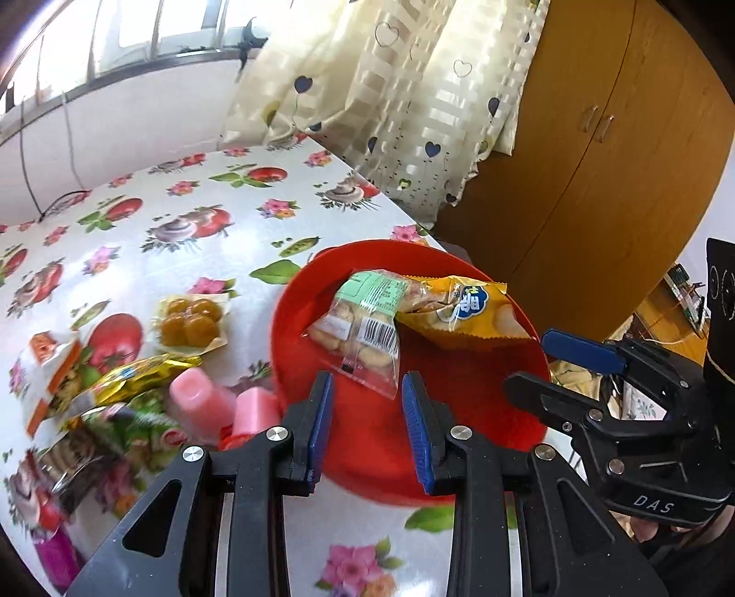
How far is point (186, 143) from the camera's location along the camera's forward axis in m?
0.426

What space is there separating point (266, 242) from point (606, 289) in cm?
89.0

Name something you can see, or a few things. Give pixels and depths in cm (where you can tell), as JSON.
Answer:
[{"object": "red bowl", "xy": [460, 381], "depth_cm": 22.6}, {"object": "yellow snack packet", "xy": [464, 312], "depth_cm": 19.7}, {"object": "clear-and-green biscuit packet", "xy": [363, 322]}, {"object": "gold packet", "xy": [133, 377], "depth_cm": 13.9}, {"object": "curtain", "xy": [414, 92], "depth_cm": 57.7}, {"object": "wooden wardrobe", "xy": [597, 161]}]

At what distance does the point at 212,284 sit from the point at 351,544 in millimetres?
245

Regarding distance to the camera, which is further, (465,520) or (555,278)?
(555,278)

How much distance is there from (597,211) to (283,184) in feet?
2.670

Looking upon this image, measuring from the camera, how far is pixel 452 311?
0.660 ft

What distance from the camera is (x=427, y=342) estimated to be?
0.243 meters

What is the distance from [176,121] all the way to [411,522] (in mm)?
700

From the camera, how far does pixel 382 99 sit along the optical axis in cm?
51.0

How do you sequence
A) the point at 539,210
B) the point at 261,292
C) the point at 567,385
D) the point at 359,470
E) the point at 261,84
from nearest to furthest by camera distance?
the point at 359,470 < the point at 261,292 < the point at 261,84 < the point at 567,385 < the point at 539,210

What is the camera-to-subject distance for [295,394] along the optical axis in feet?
0.598

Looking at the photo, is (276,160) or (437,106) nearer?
(276,160)

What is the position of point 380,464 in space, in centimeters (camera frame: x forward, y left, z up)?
(16.9, -1.0, -10.5)

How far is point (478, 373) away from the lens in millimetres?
233

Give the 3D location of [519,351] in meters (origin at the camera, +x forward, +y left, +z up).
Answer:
(0.230, -0.141, -0.040)

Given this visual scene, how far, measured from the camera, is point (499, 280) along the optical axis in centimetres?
94.6

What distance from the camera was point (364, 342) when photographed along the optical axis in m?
0.182
